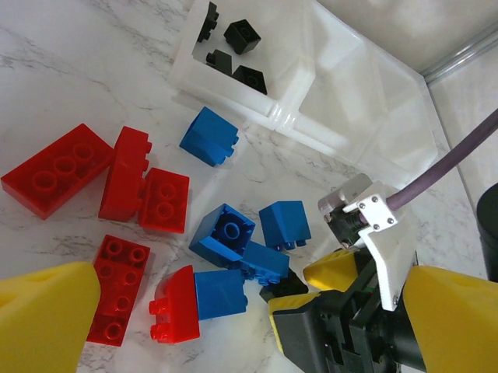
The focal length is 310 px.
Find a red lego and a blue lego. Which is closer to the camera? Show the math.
Red lego: at (43, 183), depth ≈ 19.3 cm
Blue lego: at (210, 137), depth ≈ 26.7 cm
Depths: 19.3 < 26.7
Closer: red lego
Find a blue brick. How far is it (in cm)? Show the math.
Pixel: (219, 287)
Endpoints: (218, 270), (223, 316)
Apparent size = √((223 - 218)² + (316 - 270)²) = 46 px
Physical size ≈ 3.1 cm
Depth = focal length · physical size / apparent size = 310 · 3.1 / 46 = 20.9 cm
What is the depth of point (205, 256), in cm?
24.7
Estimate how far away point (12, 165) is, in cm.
20.3
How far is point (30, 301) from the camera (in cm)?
6.7
